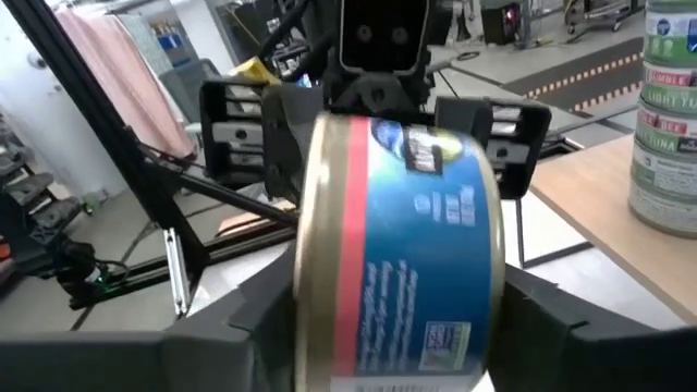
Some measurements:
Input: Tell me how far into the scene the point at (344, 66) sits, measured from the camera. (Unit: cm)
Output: 19.6 centimeters.
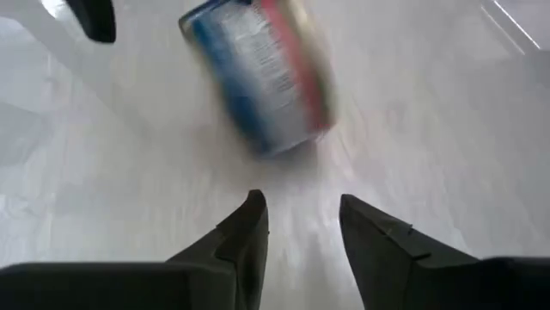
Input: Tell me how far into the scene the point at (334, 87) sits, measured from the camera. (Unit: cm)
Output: 19.2 centimeters.
